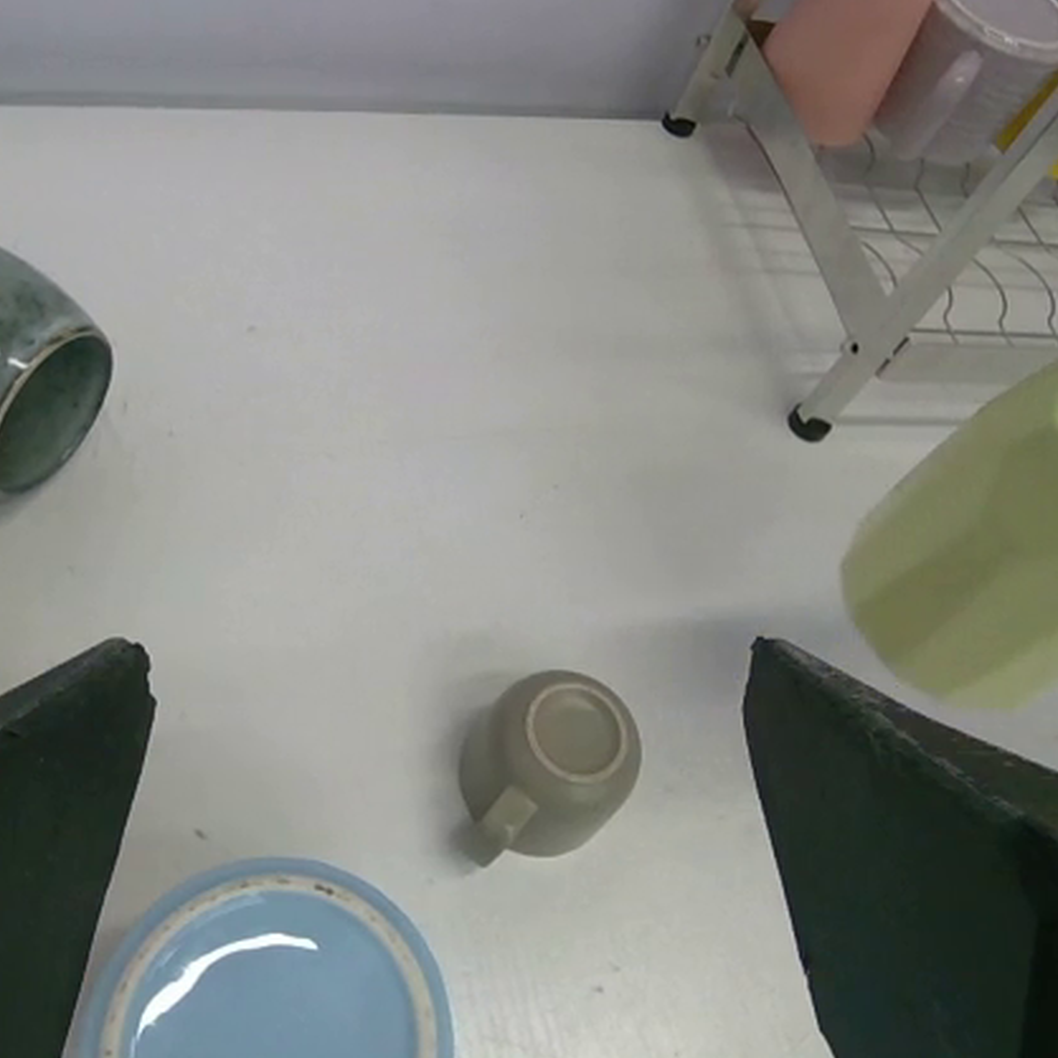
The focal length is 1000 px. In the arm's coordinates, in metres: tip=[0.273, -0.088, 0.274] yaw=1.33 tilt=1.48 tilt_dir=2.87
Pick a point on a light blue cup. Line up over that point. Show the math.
Light blue cup: at (272, 1000)
Going straight down, the gripper lands at: (321, 920)
Gap right in the picture: about -0.012 m
Gap up in the picture: about -0.023 m
Picture right, in the arm's axes = (cos(yaw), sin(yaw)) = (cos(1.33), sin(1.33)) = (0.238, 0.971)
Picture up, in the arm's axes = (-sin(yaw), cos(yaw)) = (-0.971, 0.238)
Move = gap right * picture right + gap up * picture up = -0.012 * (0.238, 0.971) + (-0.023) * (-0.971, 0.238) = (0.019, -0.017) m
Target = tip + move = (0.273, -0.088) + (0.019, -0.017) = (0.292, -0.105) m
Length of the move = sqrt(0.019^2 + (-0.017)^2) = 0.025 m
Lined up before the move (within 0.02 m)? 0.025 >= 0.02, so no
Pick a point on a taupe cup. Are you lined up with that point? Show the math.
Taupe cup: at (554, 759)
Going straight down, the gripper lands at: (321, 920)
Gap right in the picture: about 0.083 m
Gap up in the picture: about 0.069 m
Picture right, in the arm's axes = (cos(yaw), sin(yaw)) = (cos(1.33), sin(1.33)) = (0.238, 0.971)
Picture up, in the arm's axes = (-sin(yaw), cos(yaw)) = (-0.971, 0.238)
Move = gap right * picture right + gap up * picture up = 0.083 * (0.238, 0.971) + 0.069 * (-0.971, 0.238) = (-0.047, 0.097) m
Target = tip + move = (0.273, -0.088) + (-0.047, 0.097) = (0.226, 0.009) m
Length of the move = sqrt((-0.047)^2 + 0.097^2) = 0.108 m
Lined up (within 0.02 m)? 0.108 >= 0.02, so no
